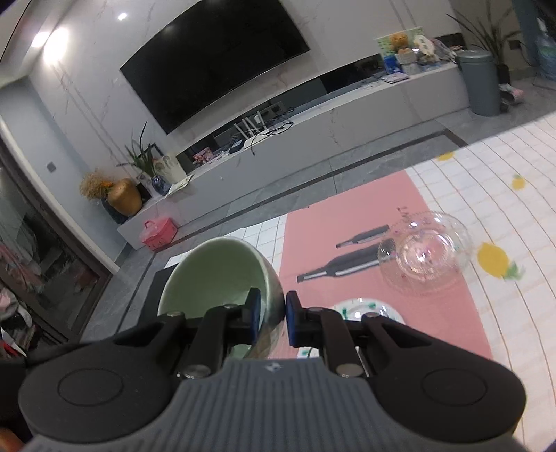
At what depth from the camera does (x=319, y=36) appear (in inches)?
50.44

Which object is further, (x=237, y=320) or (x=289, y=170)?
(x=289, y=170)

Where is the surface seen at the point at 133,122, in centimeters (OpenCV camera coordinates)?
(-112.4, -89.4, 173.0)

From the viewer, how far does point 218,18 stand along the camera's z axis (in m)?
1.169

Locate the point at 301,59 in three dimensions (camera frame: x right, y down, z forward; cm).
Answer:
(17.4, -111.6, 140.0)

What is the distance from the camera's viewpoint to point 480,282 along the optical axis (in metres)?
0.251

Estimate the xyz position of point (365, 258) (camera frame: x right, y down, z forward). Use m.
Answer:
(0.143, 0.037, 0.390)

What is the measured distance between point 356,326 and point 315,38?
176.2cm

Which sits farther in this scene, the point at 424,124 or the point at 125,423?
the point at 424,124

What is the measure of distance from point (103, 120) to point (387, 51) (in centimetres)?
225.2

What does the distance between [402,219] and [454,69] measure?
4.835 feet

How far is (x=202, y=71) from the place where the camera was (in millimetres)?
1411

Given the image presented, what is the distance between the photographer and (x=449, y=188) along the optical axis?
0.388m

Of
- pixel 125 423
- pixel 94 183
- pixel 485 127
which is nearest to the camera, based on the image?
pixel 125 423

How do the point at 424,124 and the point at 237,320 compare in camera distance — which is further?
the point at 424,124

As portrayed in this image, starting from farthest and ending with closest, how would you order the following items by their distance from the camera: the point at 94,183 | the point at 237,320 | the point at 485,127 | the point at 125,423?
the point at 94,183, the point at 485,127, the point at 237,320, the point at 125,423

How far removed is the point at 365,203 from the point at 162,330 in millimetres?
469

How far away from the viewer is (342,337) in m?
0.075

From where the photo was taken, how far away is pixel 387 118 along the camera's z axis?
4.496 ft

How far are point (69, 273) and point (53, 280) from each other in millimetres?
207

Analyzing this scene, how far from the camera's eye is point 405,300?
301 mm

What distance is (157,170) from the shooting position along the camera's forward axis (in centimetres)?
195.1

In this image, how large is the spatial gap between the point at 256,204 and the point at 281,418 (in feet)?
5.306
